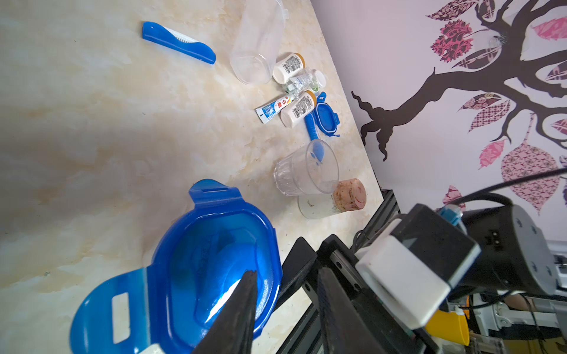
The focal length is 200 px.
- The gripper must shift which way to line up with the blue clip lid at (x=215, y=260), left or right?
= left
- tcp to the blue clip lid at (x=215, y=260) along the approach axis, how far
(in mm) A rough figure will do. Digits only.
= 19
